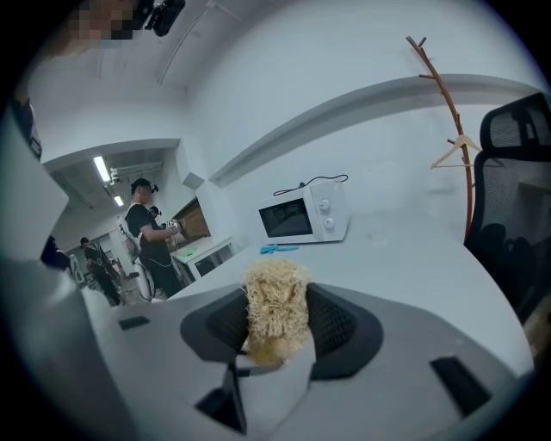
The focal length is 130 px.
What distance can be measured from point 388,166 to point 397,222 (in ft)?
1.362

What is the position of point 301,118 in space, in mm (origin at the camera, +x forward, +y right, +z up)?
(747, 150, 684)

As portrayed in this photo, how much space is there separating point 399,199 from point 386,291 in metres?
0.748

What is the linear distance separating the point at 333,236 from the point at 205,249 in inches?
46.06

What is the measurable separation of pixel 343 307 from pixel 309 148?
3.306 feet

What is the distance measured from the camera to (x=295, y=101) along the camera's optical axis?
680mm

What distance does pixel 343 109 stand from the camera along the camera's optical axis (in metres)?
0.658

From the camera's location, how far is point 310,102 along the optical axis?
2.093 ft

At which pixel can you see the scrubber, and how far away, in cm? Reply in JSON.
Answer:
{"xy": [276, 306], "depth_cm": 9.1}

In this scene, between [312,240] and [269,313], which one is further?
[312,240]

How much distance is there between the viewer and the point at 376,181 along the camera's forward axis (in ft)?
2.307

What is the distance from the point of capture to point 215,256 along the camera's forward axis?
6.243 ft

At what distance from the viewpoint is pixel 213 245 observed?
119.6cm

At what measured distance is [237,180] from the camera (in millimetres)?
1352

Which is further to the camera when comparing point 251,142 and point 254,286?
point 251,142

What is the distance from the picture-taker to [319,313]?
82 millimetres

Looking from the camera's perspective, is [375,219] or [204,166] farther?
[204,166]

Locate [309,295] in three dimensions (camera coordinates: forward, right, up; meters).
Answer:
(0.095, 0.024, -0.062)
